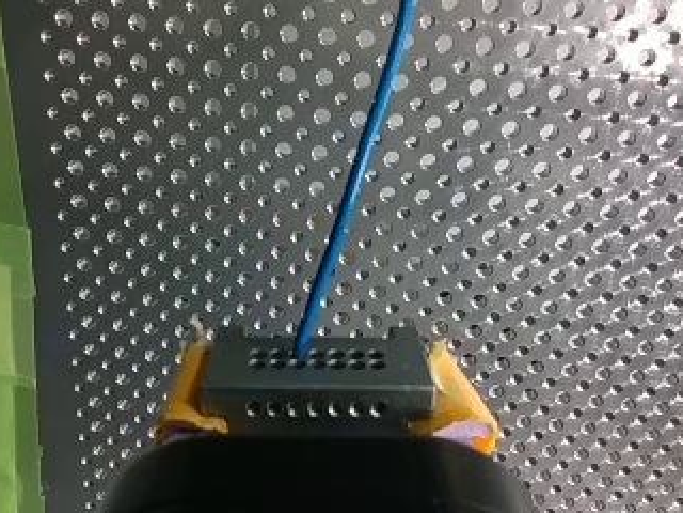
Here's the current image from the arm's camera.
range the surface at (445, 131) to the surface at (67, 349):
27.3 centimetres
the surface at (67, 349) distance from lens:
41.0 centimetres
the surface at (92, 353) depth (from camera):
41.2 centimetres
the surface at (280, 182) depth from viewpoint:
36.7 centimetres
measured depth of the surface at (167, 287):
39.3 centimetres
